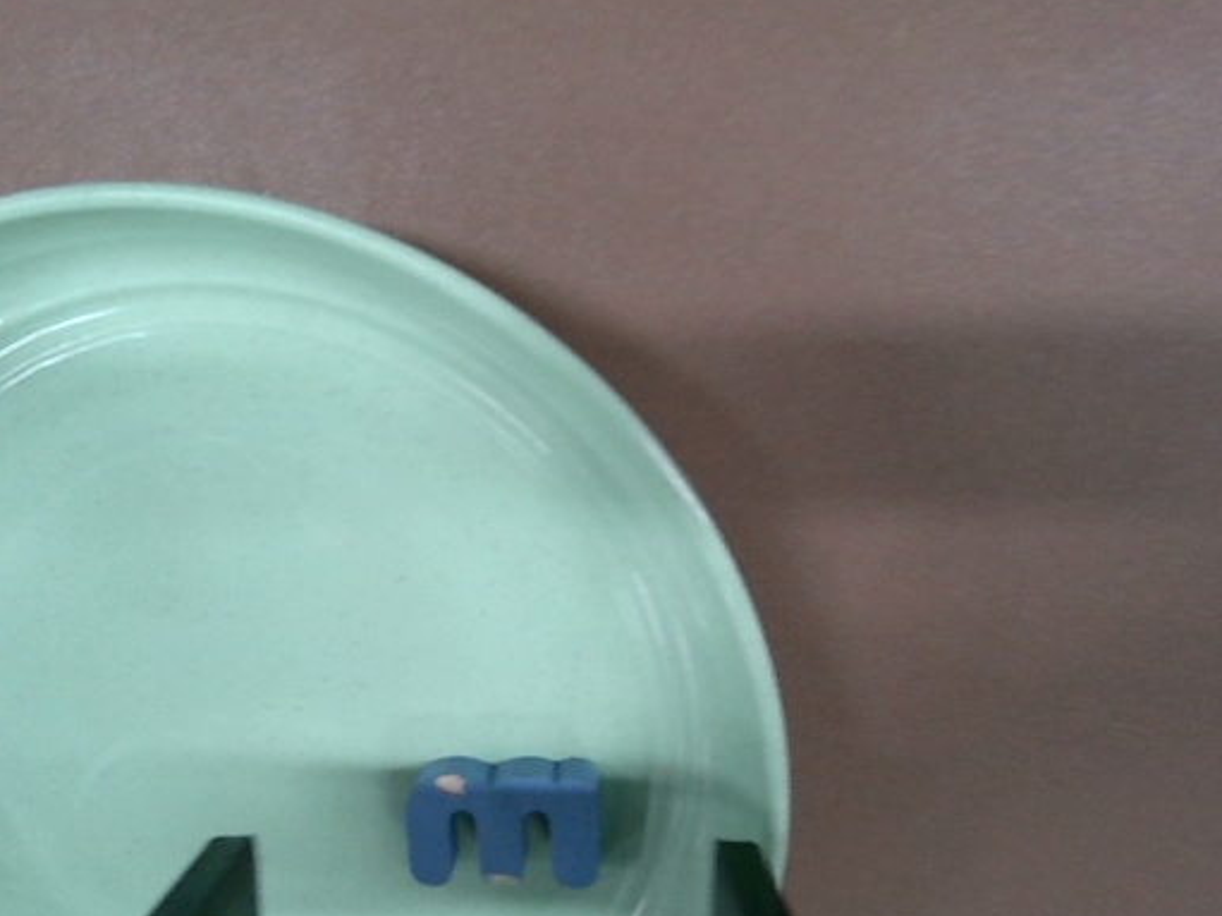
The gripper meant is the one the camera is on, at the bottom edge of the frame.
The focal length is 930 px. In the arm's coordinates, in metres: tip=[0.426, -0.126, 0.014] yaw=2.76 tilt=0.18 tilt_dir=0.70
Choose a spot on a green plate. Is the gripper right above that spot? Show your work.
Green plate: pixel (53, 450)
Where the gripper would land: (488, 880)
Offset right in the picture ≈ -0.077 m
Offset up in the picture ≈ 0.079 m
Picture right, in the arm's axes = (cos(yaw), sin(yaw)) = (cos(2.76), sin(2.76)) = (-0.928, 0.372)
Picture up, in the arm's axes = (-sin(yaw), cos(yaw)) = (-0.372, -0.928)
Move = offset right × picture right + offset up × picture up = -0.077 × (-0.928, 0.372) + 0.079 × (-0.372, -0.928) = (0.042, -0.102) m
Target = tip + move = (0.426, -0.126) + (0.042, -0.102) = (0.468, -0.228) m
Distance to move = √(0.042² + (-0.102)²) = 0.110 m
Lined up (within 0.02 m)? 0.110 ≥ 0.02, so no
